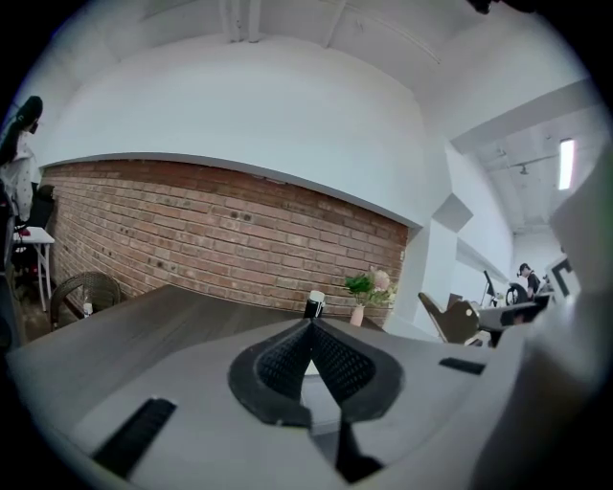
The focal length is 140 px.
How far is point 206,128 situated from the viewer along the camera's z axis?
52.3cm

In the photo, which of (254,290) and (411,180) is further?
(411,180)

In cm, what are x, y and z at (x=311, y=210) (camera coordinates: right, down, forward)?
(1.4, -19.8, 78.9)

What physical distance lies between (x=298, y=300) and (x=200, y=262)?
1.846 ft

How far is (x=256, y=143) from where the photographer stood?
0.58 m

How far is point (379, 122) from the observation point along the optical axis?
2.493 feet

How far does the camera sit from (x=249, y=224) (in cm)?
71.2

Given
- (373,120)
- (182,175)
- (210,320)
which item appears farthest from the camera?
(373,120)

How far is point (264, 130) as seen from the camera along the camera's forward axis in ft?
1.95

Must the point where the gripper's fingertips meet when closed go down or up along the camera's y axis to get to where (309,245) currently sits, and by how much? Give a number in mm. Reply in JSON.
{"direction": "up", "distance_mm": 54}

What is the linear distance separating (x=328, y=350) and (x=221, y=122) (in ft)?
3.15

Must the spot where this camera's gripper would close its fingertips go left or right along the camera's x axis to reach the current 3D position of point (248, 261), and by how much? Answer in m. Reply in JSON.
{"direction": "left", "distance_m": 0.321}

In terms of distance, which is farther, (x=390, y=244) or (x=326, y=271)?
(x=390, y=244)

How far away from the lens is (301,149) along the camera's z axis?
636 millimetres

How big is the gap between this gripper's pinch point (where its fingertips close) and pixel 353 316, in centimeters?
68.0

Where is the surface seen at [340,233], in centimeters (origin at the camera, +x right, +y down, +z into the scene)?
(18.1, -7.3, 82.7)

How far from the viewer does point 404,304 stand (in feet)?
2.75

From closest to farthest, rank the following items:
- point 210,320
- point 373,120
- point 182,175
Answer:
1. point 210,320
2. point 182,175
3. point 373,120

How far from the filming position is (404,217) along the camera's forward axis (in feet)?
2.58

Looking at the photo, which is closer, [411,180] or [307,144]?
[307,144]

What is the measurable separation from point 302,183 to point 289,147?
0.19 m

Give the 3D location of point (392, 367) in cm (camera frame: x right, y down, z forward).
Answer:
(3.2, 4.8, 4.2)

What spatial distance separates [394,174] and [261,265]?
94.3 cm

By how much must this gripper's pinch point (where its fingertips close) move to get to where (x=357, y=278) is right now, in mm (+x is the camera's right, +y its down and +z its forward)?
(234, 114, 583)

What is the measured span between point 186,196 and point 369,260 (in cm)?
113.8

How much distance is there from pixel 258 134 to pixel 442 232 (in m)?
1.30

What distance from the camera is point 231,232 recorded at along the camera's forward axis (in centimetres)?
69.0
